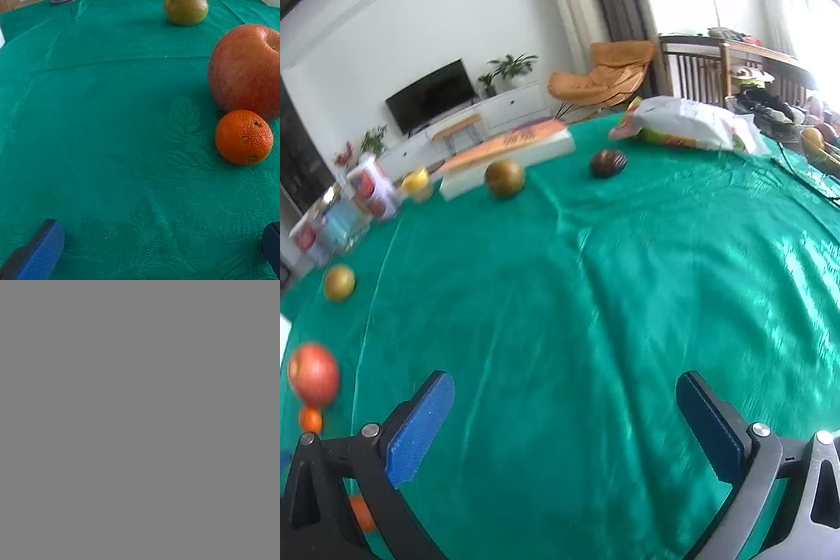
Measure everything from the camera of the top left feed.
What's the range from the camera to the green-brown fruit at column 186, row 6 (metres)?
about 0.232 m

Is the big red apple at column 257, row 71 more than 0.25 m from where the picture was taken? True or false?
false

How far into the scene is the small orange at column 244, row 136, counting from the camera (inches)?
about 4.6 in

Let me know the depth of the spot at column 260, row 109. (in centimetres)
about 13.0 cm

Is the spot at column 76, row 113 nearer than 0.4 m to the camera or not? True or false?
true

